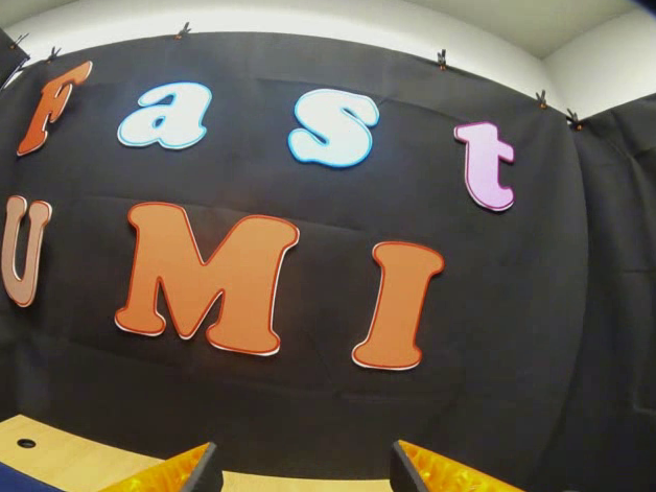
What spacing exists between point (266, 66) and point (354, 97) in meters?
0.243

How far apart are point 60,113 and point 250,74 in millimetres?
513

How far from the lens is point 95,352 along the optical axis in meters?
0.587

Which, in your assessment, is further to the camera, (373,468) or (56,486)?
(373,468)

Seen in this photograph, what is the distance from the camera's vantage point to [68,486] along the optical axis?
0.350 m

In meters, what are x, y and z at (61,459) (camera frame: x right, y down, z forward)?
(-0.622, 0.529, 0.433)

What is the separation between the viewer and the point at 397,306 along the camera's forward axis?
709 millimetres

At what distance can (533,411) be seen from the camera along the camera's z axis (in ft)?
2.424

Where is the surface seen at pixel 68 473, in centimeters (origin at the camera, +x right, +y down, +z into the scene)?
(-56.4, 53.1, 39.2)

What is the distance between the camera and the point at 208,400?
2.054ft

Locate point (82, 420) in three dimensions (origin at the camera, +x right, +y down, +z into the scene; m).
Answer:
(-0.623, 0.471, 0.566)

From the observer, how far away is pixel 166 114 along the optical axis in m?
0.681

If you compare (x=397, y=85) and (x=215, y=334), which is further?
(x=397, y=85)

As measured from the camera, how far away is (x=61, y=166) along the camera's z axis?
0.600m

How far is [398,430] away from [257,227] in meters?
0.643

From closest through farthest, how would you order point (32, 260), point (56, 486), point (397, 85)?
point (56, 486), point (32, 260), point (397, 85)

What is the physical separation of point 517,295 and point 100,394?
1075mm

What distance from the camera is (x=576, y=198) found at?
2.791 ft

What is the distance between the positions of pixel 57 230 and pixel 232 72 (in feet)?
1.972

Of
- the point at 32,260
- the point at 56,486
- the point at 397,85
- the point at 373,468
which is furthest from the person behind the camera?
the point at 397,85

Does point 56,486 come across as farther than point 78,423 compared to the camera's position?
No

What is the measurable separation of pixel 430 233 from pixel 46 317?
931mm

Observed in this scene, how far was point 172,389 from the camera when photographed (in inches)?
24.18
